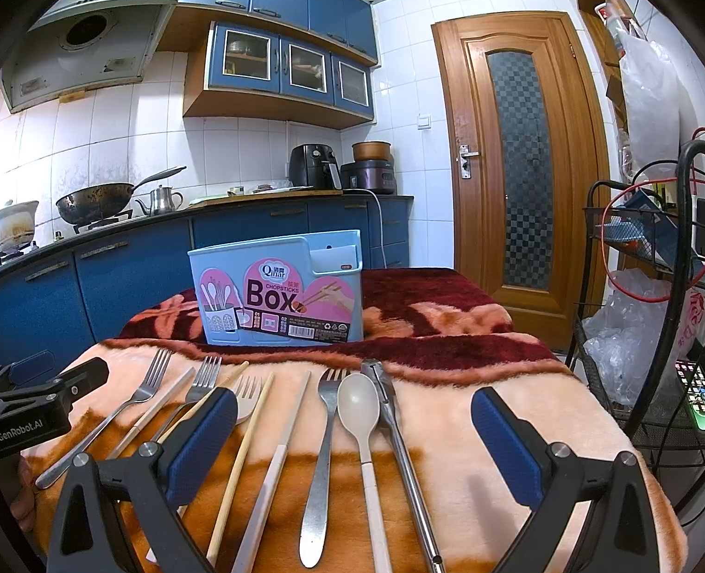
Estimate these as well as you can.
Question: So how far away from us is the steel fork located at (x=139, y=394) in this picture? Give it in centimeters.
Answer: Approx. 19.2 cm.

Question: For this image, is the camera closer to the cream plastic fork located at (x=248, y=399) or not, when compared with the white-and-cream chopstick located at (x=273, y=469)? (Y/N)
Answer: N.

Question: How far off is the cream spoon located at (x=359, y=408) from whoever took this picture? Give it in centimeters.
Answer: Approx. 17.3 cm.

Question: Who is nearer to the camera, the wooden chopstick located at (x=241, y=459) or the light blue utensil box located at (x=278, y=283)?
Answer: The wooden chopstick.

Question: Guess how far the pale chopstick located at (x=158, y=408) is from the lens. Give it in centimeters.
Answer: Approx. 17.5 cm.

